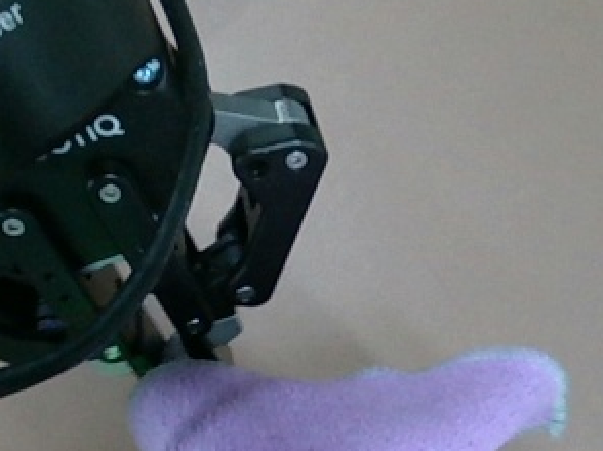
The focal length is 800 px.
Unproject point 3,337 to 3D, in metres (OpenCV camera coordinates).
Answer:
(-0.075, 0.028, 0.196)

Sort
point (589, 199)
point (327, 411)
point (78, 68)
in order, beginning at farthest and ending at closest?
point (589, 199) → point (327, 411) → point (78, 68)

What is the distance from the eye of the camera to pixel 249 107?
187 mm

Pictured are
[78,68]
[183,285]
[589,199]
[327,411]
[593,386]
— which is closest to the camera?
[78,68]

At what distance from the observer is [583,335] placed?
0.444 metres

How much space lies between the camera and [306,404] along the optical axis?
0.183 m

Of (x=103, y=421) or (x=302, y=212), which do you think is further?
(x=103, y=421)

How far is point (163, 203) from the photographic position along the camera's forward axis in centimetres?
18.1

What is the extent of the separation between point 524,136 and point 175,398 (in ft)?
1.157

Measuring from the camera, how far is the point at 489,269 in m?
0.464

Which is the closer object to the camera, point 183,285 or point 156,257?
point 156,257

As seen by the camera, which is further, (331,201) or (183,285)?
(331,201)

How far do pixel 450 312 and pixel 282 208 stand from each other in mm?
284

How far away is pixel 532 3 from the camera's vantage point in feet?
1.684

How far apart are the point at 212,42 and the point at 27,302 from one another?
369 millimetres

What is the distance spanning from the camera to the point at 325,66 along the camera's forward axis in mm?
523

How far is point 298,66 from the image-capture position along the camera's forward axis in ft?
1.725

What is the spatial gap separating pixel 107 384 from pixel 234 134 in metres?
0.330

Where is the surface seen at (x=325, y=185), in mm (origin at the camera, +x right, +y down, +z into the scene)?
(14, -24, 496)

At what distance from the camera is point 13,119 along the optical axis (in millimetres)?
156

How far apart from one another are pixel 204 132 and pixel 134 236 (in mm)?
29

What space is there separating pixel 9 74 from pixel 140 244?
0.049 metres

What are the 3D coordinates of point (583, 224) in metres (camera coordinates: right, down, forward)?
(0.162, 0.000, 0.464)
